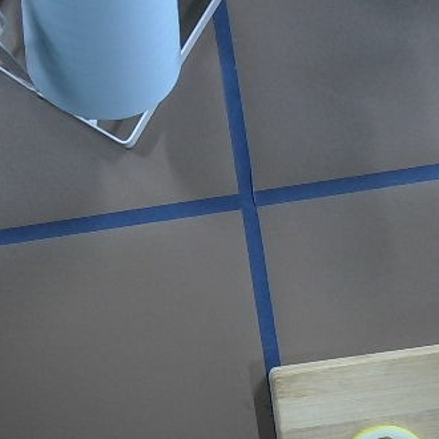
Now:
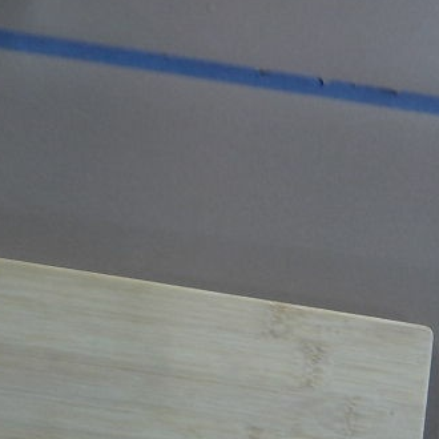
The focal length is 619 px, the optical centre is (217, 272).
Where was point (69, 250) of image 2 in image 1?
out of view
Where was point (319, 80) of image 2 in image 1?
out of view
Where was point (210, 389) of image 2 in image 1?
out of view
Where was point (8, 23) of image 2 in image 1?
[425, 161]
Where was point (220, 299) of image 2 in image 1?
out of view
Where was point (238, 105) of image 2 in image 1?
out of view
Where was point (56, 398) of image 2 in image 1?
out of view
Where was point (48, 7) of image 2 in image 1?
out of view
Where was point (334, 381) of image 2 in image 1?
out of view
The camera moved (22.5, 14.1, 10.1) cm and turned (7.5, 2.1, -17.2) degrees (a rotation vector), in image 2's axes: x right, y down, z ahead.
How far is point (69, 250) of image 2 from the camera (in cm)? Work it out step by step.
In image 1: out of view, so can't triangulate
Estimated depth ≈ 28.2 cm
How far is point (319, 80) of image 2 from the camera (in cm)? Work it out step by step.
In image 1: out of view, so can't triangulate
Estimated depth ≈ 30.3 cm
